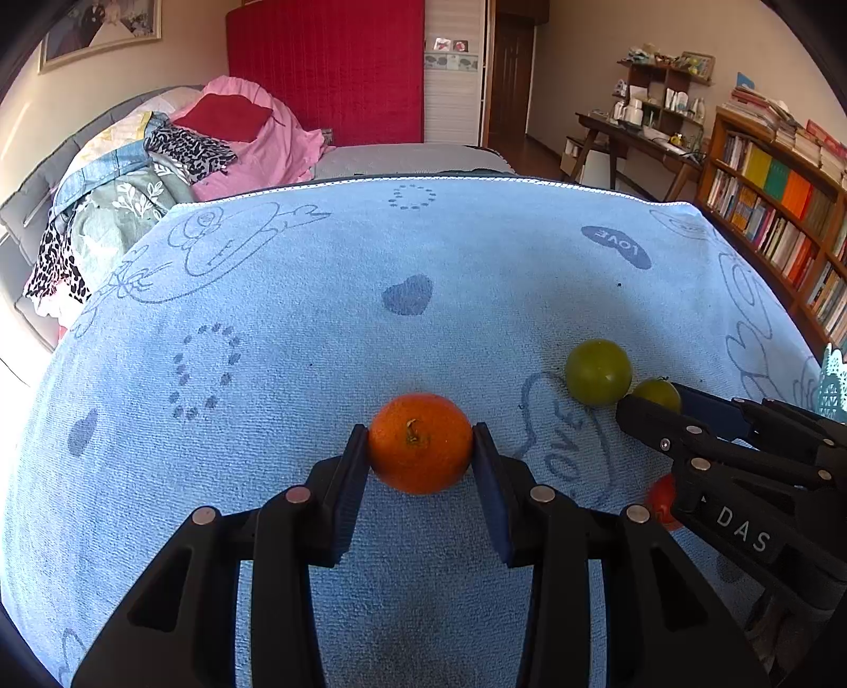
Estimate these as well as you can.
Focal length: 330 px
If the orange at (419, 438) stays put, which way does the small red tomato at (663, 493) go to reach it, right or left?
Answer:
left
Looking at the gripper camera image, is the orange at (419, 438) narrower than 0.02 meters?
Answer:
nope
